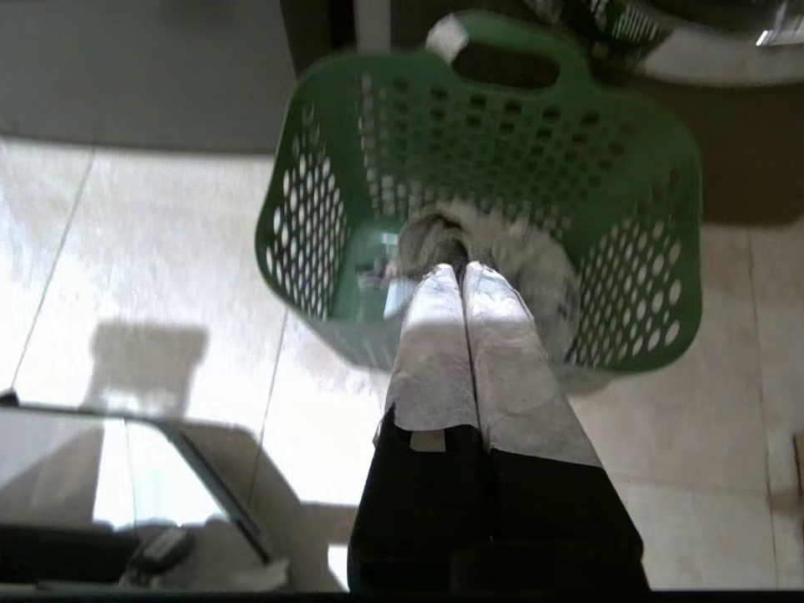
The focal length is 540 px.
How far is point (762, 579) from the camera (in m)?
0.670
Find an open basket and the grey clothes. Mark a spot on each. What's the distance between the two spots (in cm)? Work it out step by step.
Open basket: at (631, 167), depth ≈ 57.9 cm
Grey clothes: at (530, 250), depth ≈ 67.6 cm
Offset across the image ≈ 12.0 cm
Depth offset = 67.6 - 57.9 = 9.7 cm
Straight-line distance = √(offset across the image² + depth offset²) = √(12.0² + 9.7²) = 15.4 cm
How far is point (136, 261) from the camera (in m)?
0.762
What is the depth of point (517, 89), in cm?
53.3
